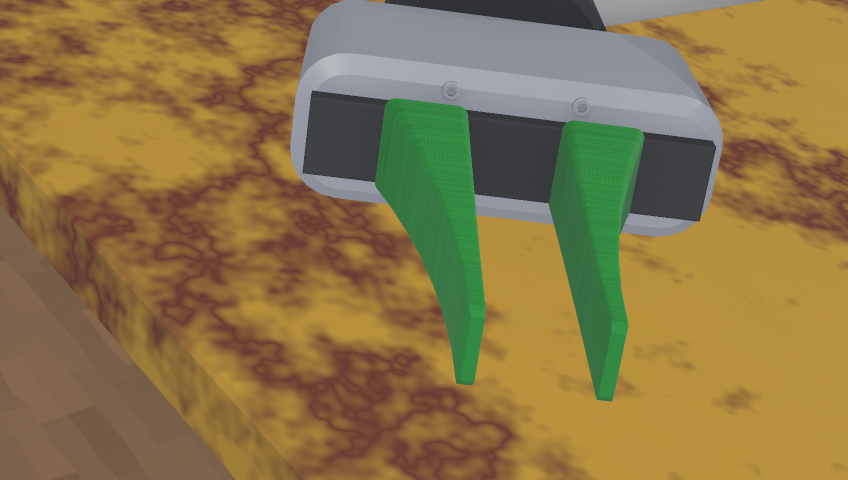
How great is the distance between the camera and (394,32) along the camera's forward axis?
0.41 m

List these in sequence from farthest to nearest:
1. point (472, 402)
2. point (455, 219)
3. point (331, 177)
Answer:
point (472, 402)
point (331, 177)
point (455, 219)

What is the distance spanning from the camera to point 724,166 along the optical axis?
715 millimetres

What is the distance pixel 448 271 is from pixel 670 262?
321mm

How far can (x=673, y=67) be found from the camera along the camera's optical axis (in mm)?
420

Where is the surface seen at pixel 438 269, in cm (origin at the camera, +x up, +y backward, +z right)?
(-0.6, -33.1, 0.3)

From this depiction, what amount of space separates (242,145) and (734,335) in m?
0.21

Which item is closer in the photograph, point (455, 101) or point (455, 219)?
point (455, 219)

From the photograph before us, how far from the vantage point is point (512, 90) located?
0.39 m

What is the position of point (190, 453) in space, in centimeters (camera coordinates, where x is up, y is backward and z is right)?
(-24.3, -172.5, -26.6)

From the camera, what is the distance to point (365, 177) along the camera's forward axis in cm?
39.2

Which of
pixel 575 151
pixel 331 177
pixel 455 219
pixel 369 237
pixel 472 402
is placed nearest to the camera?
pixel 455 219

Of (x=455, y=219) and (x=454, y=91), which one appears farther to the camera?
(x=454, y=91)

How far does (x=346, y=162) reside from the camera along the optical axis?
39.1cm

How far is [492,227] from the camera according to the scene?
2.029 ft

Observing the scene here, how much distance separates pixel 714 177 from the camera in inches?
15.90

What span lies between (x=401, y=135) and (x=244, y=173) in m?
0.25

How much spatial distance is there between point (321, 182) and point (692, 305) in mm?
245

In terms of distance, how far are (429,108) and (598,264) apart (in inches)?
3.32

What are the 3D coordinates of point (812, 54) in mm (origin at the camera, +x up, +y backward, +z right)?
(106, -867, 222)

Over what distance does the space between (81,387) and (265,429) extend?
1.35 meters

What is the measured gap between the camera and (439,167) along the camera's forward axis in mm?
349
